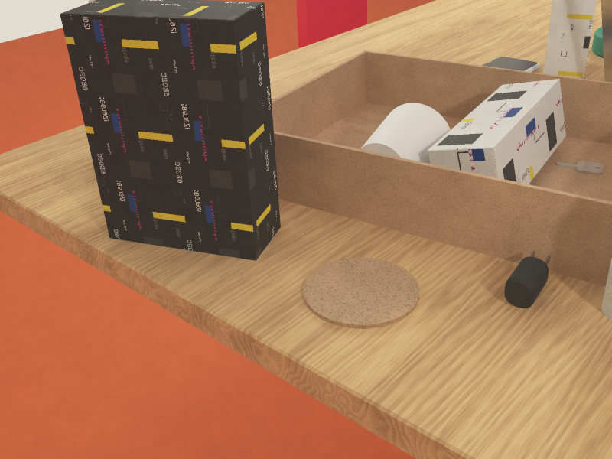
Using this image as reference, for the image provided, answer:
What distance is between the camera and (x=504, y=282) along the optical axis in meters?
0.574

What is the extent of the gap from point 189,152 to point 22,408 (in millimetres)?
1265

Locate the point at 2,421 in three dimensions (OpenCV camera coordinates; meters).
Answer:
(-0.702, 0.443, 1.570)

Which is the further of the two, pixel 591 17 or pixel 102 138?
pixel 591 17

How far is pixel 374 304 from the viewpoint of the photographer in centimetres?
54.9

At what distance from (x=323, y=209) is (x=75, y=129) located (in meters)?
0.422

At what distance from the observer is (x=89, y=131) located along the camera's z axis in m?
0.609

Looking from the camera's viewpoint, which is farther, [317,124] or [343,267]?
[317,124]

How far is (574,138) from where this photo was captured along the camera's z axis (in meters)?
0.820

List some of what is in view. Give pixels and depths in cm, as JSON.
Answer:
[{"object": "key", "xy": [585, 167], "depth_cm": 74.4}, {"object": "charger", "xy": [526, 281], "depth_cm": 52.8}]

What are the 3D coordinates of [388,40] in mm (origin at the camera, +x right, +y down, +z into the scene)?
(151, -348, 1248)

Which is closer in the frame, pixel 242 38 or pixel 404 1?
pixel 242 38

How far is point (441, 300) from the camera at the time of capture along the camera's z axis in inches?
21.92

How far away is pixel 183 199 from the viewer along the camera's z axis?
2.008 feet

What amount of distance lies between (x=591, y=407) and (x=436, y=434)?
0.107 m

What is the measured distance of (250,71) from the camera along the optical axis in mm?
553

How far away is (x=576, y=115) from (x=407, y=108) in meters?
0.238

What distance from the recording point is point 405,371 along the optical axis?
19.12 inches
